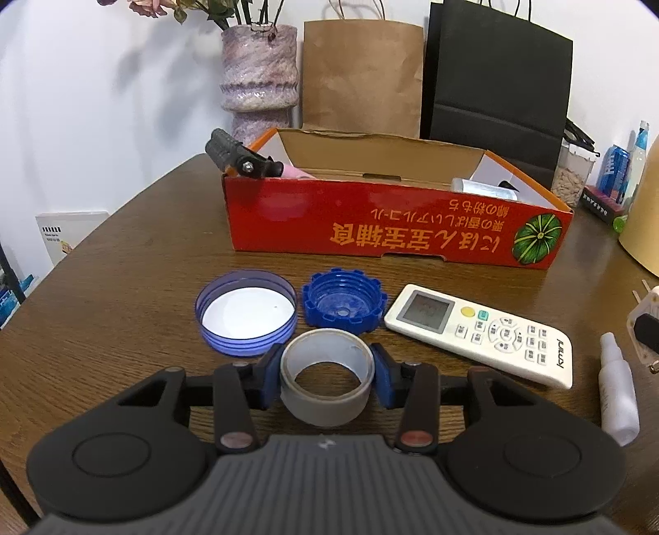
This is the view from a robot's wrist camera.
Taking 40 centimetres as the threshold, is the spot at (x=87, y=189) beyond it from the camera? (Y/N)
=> Y.
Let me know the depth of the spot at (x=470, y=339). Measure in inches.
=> 6.6 inches.
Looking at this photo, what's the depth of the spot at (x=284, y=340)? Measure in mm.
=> 179 millimetres.
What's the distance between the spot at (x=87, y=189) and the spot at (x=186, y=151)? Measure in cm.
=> 37.0 centimetres.
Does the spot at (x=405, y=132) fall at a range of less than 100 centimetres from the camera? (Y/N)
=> Y.
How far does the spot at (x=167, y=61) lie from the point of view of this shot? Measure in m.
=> 0.456 metres.
